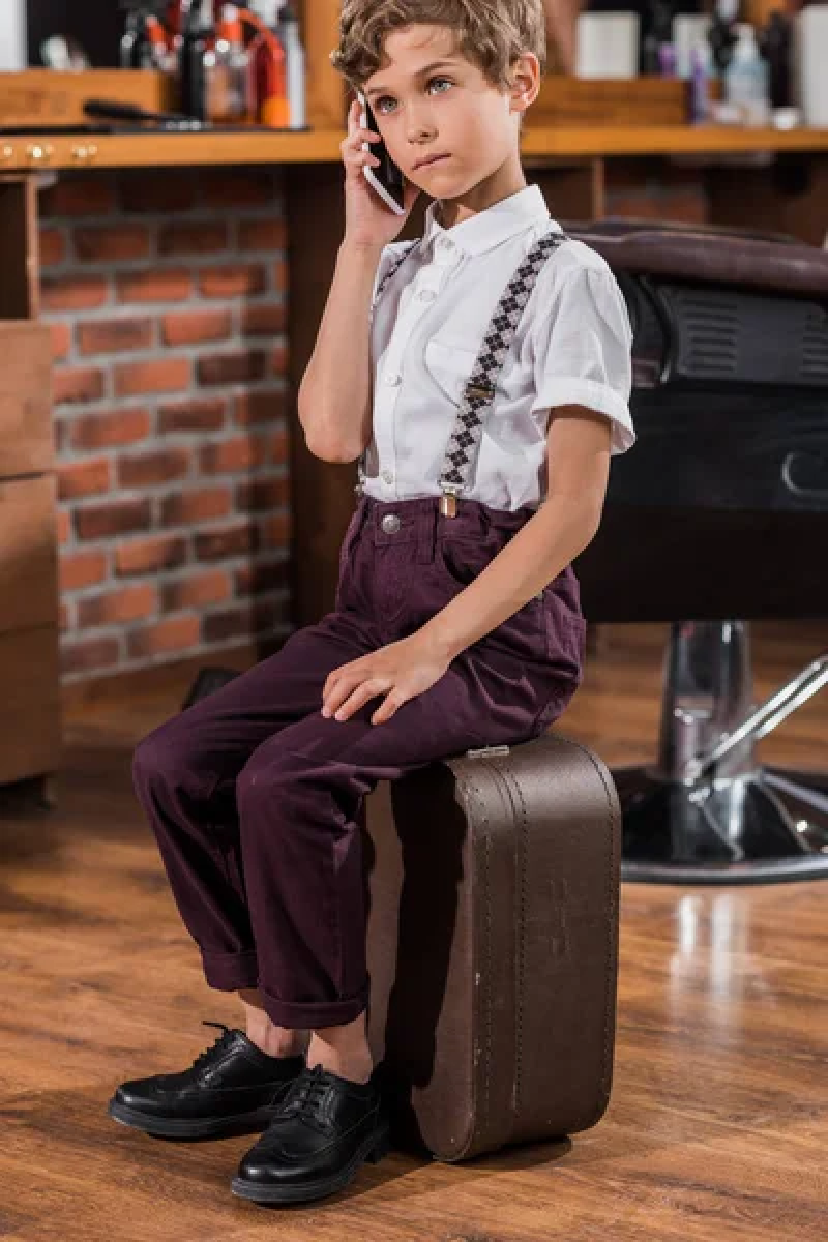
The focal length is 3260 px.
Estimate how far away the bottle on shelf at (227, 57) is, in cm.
525.7
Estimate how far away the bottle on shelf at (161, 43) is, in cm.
535.8
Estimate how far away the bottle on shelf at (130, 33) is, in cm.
538.0
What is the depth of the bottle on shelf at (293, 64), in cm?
534.7
